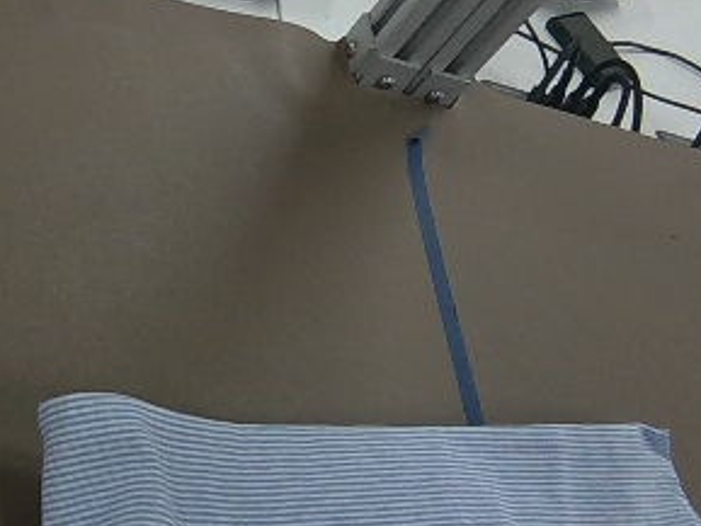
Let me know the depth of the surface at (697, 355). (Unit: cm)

about 63.1 cm

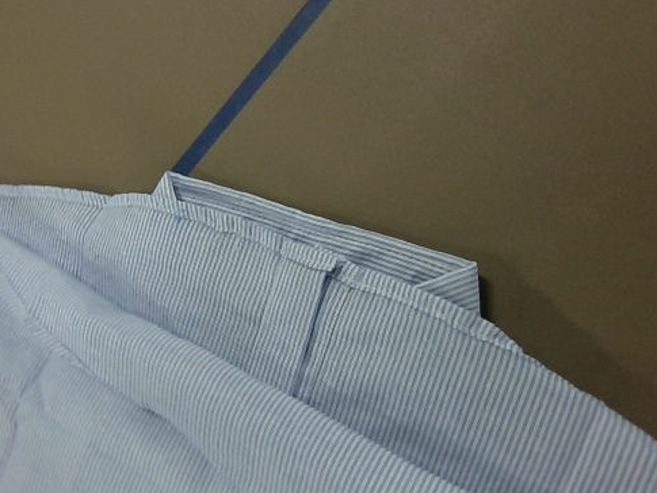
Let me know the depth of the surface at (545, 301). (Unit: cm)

about 25.7 cm

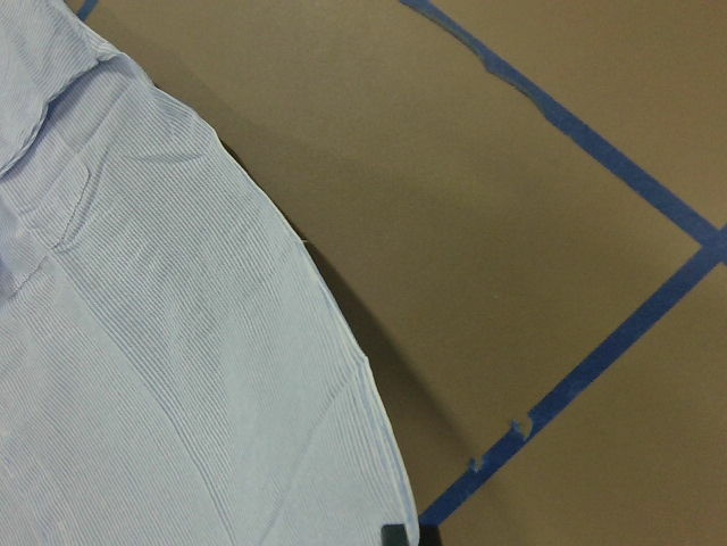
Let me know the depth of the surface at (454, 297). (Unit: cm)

about 27.8 cm

